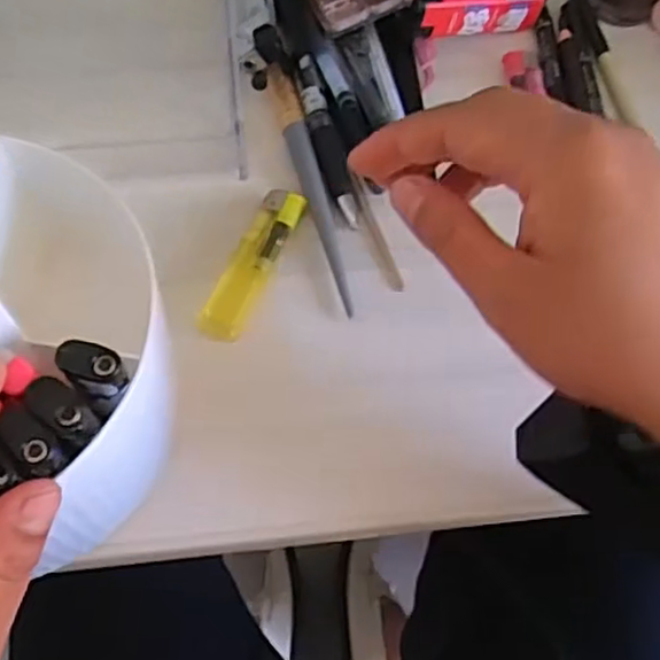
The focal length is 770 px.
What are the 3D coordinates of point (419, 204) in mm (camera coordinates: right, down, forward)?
(27, -38, 233)

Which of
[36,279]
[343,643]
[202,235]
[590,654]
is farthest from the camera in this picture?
[343,643]

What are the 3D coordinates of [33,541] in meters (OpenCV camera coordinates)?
(-0.079, 0.057, 0.206)

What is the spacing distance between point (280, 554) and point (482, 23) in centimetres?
76.2

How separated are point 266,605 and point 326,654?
9.4cm

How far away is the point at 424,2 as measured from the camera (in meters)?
0.377

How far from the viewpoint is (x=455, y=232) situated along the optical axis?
22.4 centimetres

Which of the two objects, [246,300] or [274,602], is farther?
[274,602]

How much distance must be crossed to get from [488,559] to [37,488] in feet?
1.328

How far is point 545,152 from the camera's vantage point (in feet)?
0.671

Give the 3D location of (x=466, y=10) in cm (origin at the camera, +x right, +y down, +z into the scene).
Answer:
(6.9, -16.1, 38.8)

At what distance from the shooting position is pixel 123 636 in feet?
1.647

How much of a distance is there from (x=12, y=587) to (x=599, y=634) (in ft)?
1.284

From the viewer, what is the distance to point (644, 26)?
1.384ft

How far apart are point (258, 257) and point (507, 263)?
0.152 meters

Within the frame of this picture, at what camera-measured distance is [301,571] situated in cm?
102.1

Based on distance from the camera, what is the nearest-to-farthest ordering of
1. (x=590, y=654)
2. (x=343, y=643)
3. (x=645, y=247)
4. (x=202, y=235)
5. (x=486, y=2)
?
1. (x=645, y=247)
2. (x=202, y=235)
3. (x=486, y=2)
4. (x=590, y=654)
5. (x=343, y=643)

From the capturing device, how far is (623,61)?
1.322 ft

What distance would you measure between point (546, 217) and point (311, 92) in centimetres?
19.9

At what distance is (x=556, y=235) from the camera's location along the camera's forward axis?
204mm

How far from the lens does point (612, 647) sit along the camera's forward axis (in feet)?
1.543

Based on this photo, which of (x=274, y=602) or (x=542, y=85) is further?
(x=274, y=602)

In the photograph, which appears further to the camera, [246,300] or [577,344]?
[246,300]
